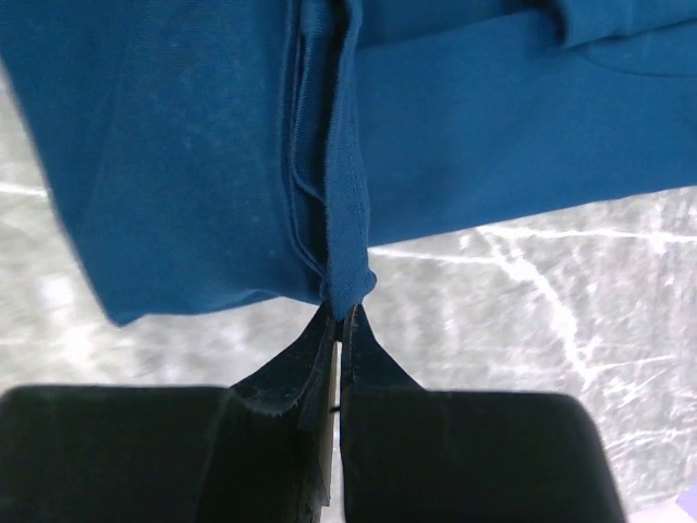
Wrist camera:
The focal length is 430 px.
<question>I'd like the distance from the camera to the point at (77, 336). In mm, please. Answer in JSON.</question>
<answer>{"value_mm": 209}</answer>
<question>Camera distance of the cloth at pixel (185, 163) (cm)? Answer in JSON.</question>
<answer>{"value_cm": 17.8}</answer>
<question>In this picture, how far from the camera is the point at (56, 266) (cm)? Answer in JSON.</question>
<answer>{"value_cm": 19.3}</answer>
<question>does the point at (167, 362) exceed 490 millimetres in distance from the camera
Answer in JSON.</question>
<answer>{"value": false}</answer>
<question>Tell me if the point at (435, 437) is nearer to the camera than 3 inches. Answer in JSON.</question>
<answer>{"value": true}</answer>
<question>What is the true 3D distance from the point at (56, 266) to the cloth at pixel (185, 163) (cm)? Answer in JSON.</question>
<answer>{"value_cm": 8.0}</answer>
